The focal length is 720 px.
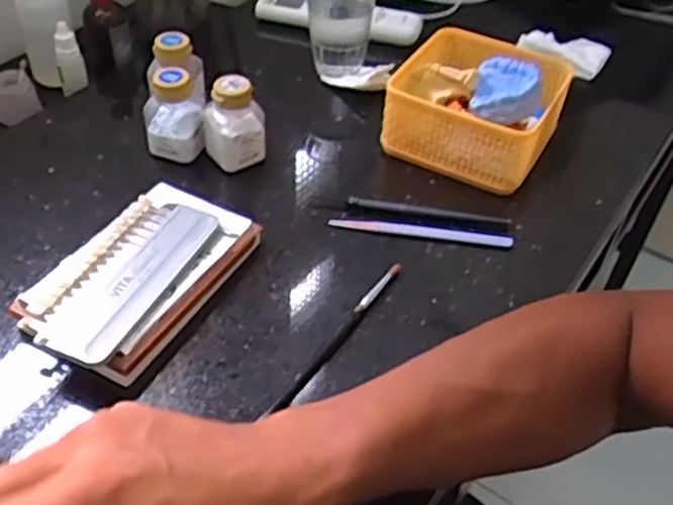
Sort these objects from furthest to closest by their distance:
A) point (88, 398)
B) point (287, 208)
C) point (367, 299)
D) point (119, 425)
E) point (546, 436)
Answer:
point (287, 208) > point (367, 299) > point (88, 398) > point (546, 436) > point (119, 425)

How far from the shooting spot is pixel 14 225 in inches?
21.64

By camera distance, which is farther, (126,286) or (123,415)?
(126,286)

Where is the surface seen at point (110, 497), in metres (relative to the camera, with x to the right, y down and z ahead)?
(-0.089, 0.096, 0.283)

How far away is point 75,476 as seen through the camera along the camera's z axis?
28.6 cm

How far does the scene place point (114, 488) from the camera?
0.28 metres

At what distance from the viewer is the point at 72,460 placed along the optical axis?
29.3 cm

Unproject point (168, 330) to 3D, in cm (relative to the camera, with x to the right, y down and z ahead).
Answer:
(-11.1, 5.1, 47.3)

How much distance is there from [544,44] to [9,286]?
2.017 feet

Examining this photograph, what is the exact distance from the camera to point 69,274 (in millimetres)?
481

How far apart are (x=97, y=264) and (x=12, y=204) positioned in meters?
0.13

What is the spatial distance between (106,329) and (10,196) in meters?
0.20

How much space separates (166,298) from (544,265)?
0.923 ft

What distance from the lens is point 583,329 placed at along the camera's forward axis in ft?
1.32

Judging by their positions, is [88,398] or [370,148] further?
[370,148]

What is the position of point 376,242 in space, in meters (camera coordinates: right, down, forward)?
(0.031, -0.007, 0.559)

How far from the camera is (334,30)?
68.9 cm

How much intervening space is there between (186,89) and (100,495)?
36.9cm

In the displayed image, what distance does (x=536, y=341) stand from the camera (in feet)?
1.30

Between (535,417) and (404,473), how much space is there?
83 millimetres

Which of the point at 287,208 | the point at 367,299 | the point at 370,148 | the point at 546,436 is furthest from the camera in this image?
the point at 370,148

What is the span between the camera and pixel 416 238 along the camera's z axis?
0.56 meters

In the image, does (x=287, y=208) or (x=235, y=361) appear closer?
(x=235, y=361)
